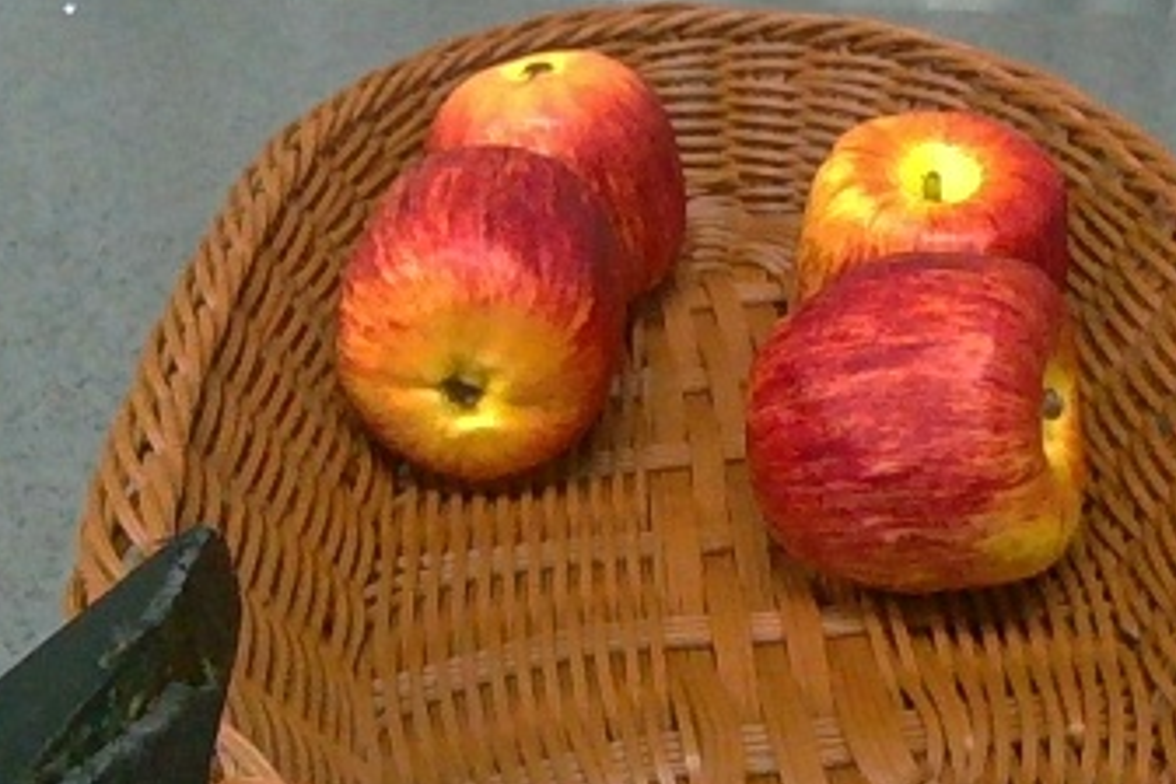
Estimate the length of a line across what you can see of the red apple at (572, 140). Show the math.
True span ≈ 6.9 cm
Edges: (480, 70), (685, 227)
Span in pixels = √((685 − 480)² + (227 − 70)²) = 258 px
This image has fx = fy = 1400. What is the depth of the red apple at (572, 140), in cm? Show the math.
Distance from the camera = focal length × true span ÷ span in pixels = 1400 × 6.9 ÷ 258 = 37.4 cm
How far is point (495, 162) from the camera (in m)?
0.319
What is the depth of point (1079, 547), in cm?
30.5
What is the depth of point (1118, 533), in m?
0.302
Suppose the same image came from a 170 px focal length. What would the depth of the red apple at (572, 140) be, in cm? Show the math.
Distance from the camera = focal length × true span ÷ span in pixels = 170 × 6.9 ÷ 258 = 4.5 cm
